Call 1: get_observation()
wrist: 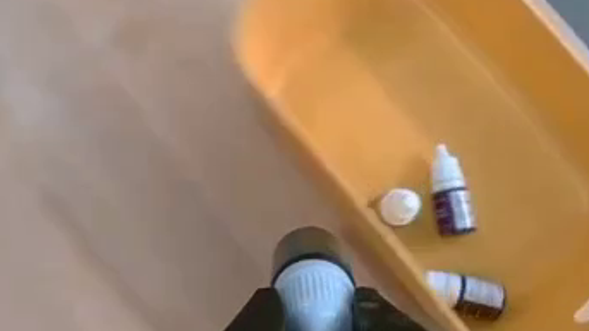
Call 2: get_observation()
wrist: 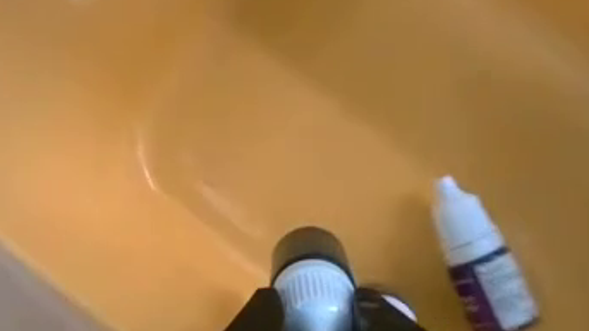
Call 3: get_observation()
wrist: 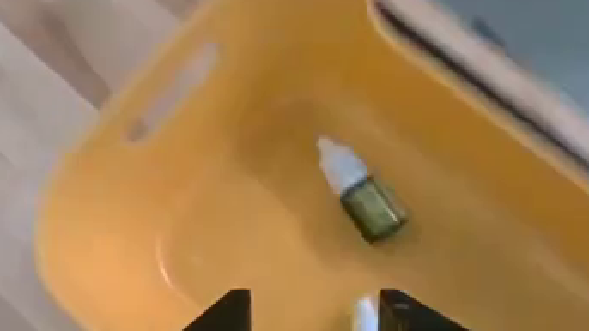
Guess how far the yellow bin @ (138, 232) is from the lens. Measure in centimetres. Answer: 22
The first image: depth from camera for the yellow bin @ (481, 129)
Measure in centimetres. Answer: 32
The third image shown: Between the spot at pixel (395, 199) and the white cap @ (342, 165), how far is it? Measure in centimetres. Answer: 3
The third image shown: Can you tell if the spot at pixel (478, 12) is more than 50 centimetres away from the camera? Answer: no
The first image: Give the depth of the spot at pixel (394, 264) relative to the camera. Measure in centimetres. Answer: 27
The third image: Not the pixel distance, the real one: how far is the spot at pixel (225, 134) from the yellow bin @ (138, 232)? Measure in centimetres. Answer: 5
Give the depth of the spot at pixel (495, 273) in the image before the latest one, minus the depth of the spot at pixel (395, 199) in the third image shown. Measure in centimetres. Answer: -8
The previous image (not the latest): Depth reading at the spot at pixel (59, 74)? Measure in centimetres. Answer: 14
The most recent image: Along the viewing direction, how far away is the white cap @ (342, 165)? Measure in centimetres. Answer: 24
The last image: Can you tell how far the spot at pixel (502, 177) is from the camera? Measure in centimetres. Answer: 22
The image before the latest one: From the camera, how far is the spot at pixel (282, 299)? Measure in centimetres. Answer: 10
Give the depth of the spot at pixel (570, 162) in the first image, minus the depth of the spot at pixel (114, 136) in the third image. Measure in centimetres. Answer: 14
